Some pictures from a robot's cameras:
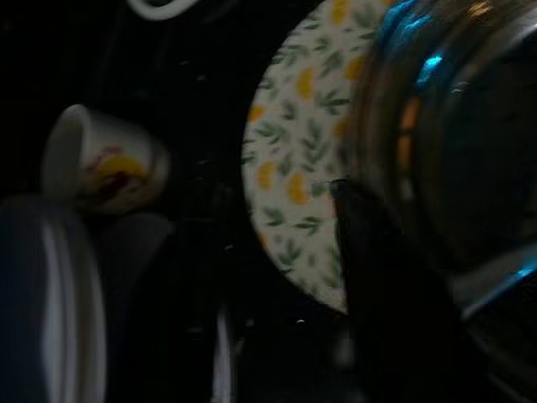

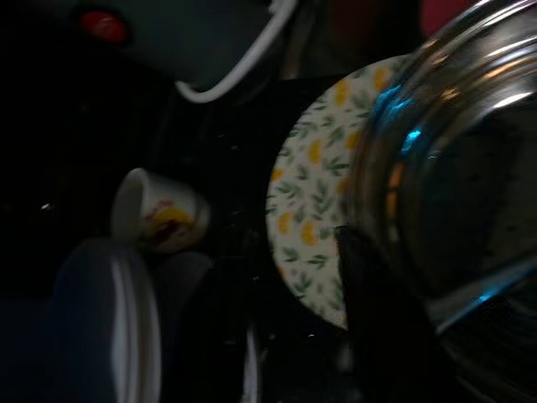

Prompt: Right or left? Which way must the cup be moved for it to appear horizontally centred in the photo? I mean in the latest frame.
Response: right

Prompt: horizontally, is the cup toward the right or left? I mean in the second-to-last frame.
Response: left

